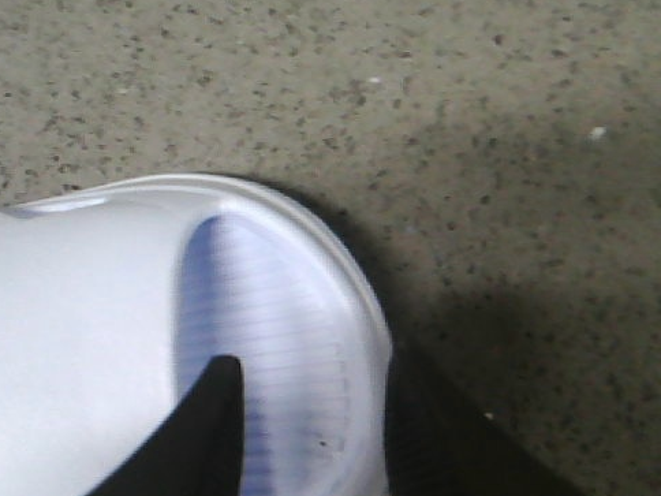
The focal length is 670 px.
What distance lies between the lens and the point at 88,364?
156 millimetres

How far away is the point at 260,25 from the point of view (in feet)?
0.692

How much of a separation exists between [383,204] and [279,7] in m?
0.074

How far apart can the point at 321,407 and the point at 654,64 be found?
4.92 inches

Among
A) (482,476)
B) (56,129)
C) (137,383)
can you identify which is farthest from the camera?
(56,129)

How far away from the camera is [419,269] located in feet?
0.609

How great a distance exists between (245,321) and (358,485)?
0.162 ft

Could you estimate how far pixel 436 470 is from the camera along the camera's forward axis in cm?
8.1

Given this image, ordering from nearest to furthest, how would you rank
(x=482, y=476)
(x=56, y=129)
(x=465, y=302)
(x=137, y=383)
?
(x=482, y=476) < (x=137, y=383) < (x=465, y=302) < (x=56, y=129)

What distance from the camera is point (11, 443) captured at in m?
0.152

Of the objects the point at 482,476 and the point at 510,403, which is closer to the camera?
the point at 482,476

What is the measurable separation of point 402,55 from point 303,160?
4.3 centimetres

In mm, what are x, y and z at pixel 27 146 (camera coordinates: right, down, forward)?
(-103, -35, 226)

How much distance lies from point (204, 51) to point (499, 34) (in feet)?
0.304

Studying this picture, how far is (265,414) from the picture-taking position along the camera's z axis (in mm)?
170

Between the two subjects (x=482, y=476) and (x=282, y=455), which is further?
(x=282, y=455)

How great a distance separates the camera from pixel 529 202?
0.181m

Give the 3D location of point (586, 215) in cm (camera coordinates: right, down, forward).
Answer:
(6.7, -0.9, 17.7)

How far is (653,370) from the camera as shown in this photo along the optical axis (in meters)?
0.167

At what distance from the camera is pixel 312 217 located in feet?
0.581

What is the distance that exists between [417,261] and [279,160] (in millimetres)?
52

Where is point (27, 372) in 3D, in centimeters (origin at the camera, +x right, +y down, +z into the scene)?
(-7.0, 2.9, 15.5)

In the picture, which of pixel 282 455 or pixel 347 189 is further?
pixel 347 189
